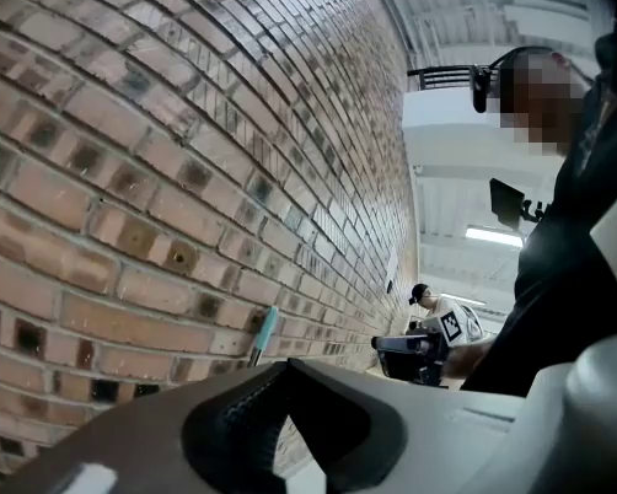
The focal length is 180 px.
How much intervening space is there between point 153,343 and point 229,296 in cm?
15.1

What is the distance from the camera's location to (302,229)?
1.505 ft

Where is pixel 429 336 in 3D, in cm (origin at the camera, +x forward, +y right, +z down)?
(29.7, 23.2, 16.0)

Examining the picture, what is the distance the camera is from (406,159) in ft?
4.809

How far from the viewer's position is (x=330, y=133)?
51.6 centimetres

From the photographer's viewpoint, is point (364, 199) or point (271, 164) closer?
point (271, 164)

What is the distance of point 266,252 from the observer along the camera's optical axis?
37.0 cm

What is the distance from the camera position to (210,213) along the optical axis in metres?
0.269

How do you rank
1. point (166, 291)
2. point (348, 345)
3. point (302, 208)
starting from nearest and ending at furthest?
point (166, 291), point (302, 208), point (348, 345)

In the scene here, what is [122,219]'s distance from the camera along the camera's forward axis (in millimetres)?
167

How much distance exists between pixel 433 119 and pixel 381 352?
169.0 centimetres

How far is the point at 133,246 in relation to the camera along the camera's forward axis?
0.181 metres

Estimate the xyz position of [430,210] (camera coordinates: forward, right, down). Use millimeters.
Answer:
(2626, 1869, -579)

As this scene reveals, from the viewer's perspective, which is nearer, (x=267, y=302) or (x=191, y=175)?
(x=191, y=175)

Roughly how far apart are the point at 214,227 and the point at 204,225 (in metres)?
0.018

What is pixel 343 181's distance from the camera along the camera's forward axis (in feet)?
1.975

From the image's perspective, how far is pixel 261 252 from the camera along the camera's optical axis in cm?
36.0

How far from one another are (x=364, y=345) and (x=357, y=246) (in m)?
0.772

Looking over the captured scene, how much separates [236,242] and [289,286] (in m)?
0.184

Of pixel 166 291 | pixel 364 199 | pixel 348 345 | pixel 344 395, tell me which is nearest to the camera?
pixel 344 395

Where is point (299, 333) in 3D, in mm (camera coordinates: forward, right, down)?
(496, -23, 249)

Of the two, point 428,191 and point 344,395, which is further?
point 428,191

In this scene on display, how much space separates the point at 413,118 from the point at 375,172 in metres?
0.978
